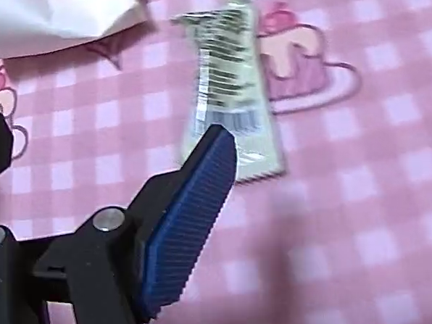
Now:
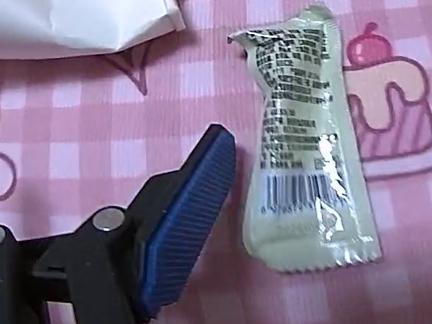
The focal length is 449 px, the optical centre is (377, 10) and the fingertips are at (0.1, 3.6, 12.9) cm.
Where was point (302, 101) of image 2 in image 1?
[224, 59]
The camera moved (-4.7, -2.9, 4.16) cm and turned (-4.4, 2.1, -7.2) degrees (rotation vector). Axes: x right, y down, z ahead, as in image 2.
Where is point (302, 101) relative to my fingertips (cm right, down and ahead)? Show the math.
Match in image 1: (224, 59)
Lens distortion: small
With the camera's turn undone = (224, 59) rotated by (4.4, -2.1, 7.2) degrees = (203, 4)
Disparity in x = 203 - 302 = -99 px
Pixels from centre = 203 - 377 = -174 px
Depth = (focal length * move right - pixels from centre * move ahead) / disparity = (449 * (-4.7) - (-174) * 4.16) / (-99) = (-2110.3 - (-723.84)) / (-99) = -1386.46 / (-99) = 14.0 cm
Right of the camera = (x - centre x) * depth / focal length = (302 - 377) * 14.0 / 449 = -2.3 cm
Down from the camera = (y - centre y) * depth / focal length = (101 - 10) * 14.0 / 449 = 2.8 cm
From the fingertips = (right, down, depth) - fingertips = (-2.3, 2.8, 14.0) - (0.1, 3.6, 12.9) = (-2.4, -0.8, 1.1) cm
Would the fingertips close on that exact spot? maybe
